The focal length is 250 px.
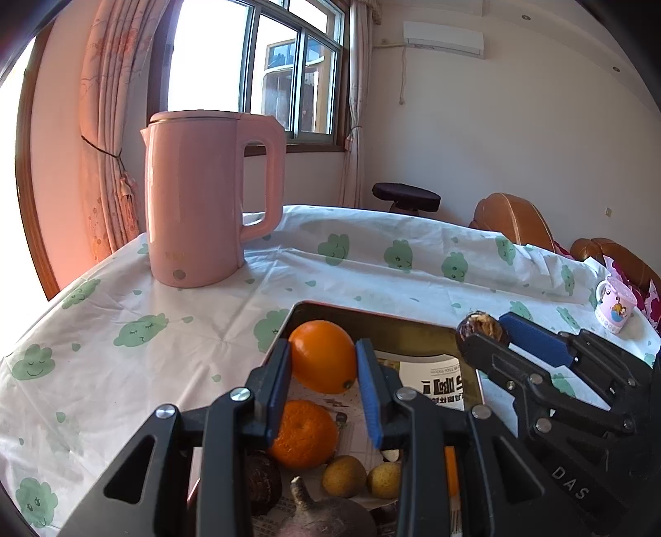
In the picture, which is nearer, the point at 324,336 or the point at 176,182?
the point at 324,336

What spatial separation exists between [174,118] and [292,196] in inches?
60.71

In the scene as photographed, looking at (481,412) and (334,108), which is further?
(334,108)

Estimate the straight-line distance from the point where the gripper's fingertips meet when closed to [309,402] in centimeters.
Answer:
4.0

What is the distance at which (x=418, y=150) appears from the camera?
2.075 m

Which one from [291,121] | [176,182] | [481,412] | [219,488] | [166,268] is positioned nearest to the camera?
[219,488]

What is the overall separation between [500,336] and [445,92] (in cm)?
262.0

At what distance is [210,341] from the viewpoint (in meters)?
0.215

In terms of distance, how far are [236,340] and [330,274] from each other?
0.150 m

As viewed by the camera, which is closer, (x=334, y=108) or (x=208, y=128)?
(x=208, y=128)

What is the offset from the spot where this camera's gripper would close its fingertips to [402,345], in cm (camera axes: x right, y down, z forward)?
(7.0, 2.1, 8.2)

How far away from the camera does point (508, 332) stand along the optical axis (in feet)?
0.417

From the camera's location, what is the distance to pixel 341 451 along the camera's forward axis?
14.1cm

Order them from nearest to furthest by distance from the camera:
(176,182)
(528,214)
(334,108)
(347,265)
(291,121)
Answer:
(176,182) < (347,265) < (528,214) < (291,121) < (334,108)

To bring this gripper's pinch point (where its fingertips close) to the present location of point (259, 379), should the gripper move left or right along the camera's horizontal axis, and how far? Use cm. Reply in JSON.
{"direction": "left", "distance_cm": 2.4}

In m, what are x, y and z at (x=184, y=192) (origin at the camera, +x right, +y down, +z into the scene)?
(-0.156, -0.101, 0.241)

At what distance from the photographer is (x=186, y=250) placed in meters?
0.268

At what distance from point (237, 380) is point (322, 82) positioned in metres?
2.319

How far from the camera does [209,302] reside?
0.264 meters

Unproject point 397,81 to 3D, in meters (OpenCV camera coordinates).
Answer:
(0.720, -1.958, 1.807)

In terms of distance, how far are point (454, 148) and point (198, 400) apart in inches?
102.00

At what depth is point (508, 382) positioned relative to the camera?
87 millimetres

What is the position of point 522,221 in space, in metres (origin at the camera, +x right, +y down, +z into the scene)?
(1.078, -0.333, 1.022)

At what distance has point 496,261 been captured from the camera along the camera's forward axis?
34.9 cm

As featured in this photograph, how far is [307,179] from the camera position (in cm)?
177.9

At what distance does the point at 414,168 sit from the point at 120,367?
256.9cm

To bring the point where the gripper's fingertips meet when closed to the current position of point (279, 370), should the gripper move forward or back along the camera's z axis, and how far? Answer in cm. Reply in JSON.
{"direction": "back", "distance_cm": 3.7}
